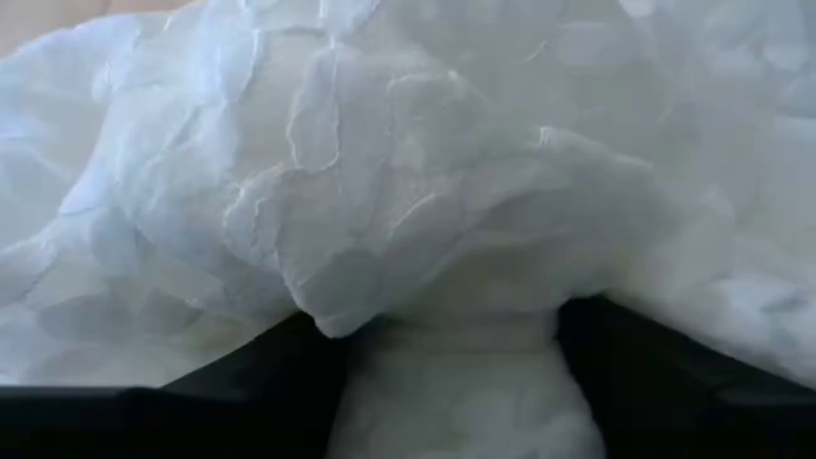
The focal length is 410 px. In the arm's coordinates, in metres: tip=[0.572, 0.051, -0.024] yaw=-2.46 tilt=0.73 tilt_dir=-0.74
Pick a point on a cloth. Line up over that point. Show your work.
Cloth: at (421, 191)
Going straight down, the gripper lands at: (449, 306)
Error right in the picture ≈ -0.002 m
Error up in the picture ≈ 0.013 m
Picture right, in the arm's axes = (cos(yaw), sin(yaw)) = (cos(-2.46), sin(-2.46)) = (-0.777, -0.630)
Picture up, in the arm's axes = (-sin(yaw), cos(yaw)) = (0.630, -0.777)
Move = error right * picture right + error up * picture up = -0.002 * (-0.777, -0.630) + 0.013 * (0.630, -0.777) = (0.010, -0.009) m
New position = tip + move = (0.572, 0.051) + (0.010, -0.009) = (0.582, 0.042) m
Distance to move = sqrt(0.010^2 + (-0.009)^2) = 0.013 m
Lined up to begin with (within 0.02 m)? 0.013 < 0.02, so yes
